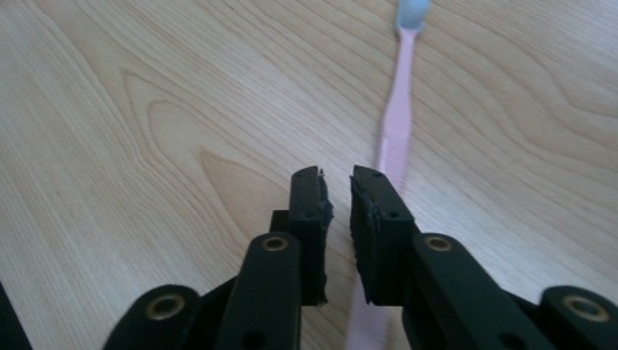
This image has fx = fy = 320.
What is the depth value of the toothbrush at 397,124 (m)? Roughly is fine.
Looks like 0.14m.

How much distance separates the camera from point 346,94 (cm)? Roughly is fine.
Estimated at 15cm.

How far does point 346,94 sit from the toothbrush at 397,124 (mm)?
That's roughly 28mm.

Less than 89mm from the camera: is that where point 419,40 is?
no

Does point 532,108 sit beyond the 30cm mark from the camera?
no

